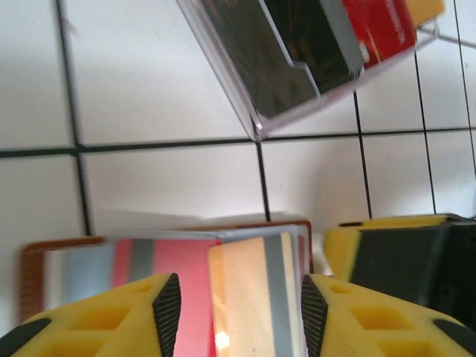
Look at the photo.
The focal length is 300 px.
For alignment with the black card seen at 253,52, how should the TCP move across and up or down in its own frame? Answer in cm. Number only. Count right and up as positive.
0.7, 6.4
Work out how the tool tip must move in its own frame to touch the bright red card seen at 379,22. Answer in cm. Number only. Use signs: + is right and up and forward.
7.4, 7.8, 10.7
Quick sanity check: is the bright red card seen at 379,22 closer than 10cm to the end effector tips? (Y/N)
N.
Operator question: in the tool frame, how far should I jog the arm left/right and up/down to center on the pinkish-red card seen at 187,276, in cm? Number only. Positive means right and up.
-2.6, -3.4
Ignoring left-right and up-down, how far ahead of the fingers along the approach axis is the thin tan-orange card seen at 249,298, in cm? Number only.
4.4
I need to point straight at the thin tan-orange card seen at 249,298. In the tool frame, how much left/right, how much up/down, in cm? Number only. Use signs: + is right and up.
0.5, -5.5
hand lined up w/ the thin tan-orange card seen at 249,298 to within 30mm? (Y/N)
N.
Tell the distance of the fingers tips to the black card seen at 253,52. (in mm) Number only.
118
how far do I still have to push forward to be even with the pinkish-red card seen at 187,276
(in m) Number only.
0.040
